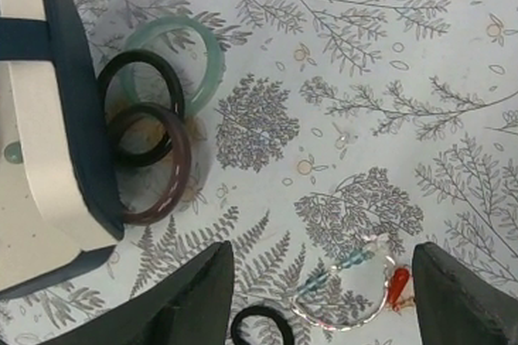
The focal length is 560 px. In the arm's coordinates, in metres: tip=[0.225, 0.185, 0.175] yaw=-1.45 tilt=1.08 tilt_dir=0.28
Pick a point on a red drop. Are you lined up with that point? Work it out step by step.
Red drop: at (401, 276)
Where the gripper would land if it went straight down: (418, 271)
Error right in the picture ≈ -0.009 m
Error up in the picture ≈ -0.002 m
Picture right, in the arm's axes = (cos(yaw), sin(yaw)) = (cos(-1.45), sin(-1.45)) = (0.121, -0.993)
Picture up, in the arm's axes = (-sin(yaw), cos(yaw)) = (0.993, 0.121)
Move = error right × picture right + error up × picture up = -0.009 × (0.121, -0.993) + (-0.002) × (0.993, 0.121) = (-0.003, 0.009) m
Target = tip + move = (0.225, 0.185) + (-0.003, 0.009) = (0.222, 0.194) m
Length of the move = √((-0.003)² + 0.009²) = 0.009 m
Lined up (within 0.02 m)? 0.009 < 0.02, so yes
